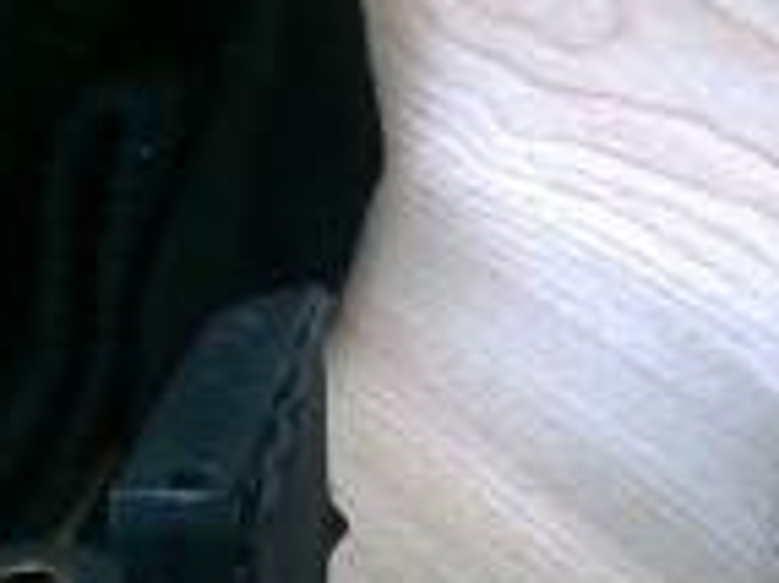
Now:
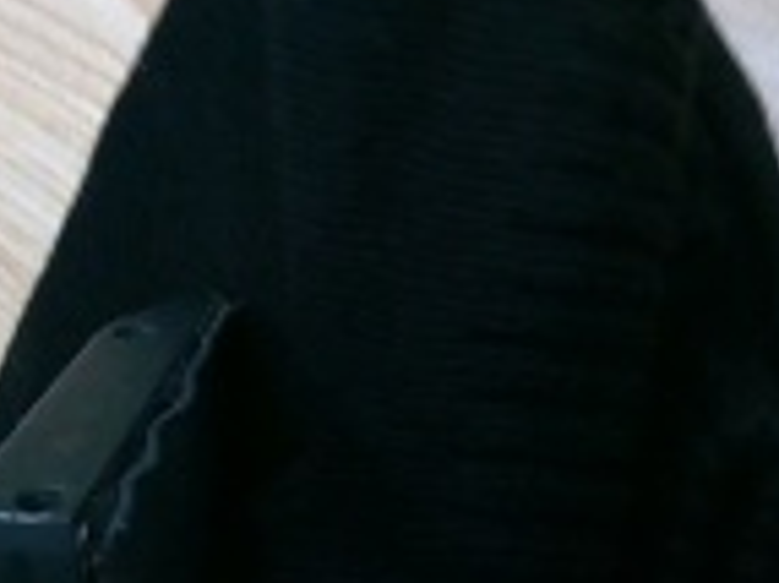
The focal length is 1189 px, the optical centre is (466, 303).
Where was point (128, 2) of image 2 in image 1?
out of view
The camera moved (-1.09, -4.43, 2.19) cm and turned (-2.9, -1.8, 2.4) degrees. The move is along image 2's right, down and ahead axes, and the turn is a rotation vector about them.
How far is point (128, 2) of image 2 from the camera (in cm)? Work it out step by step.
Same point in image 1: out of view, so can't triangulate
Depth by eye ≈ 15.5 cm
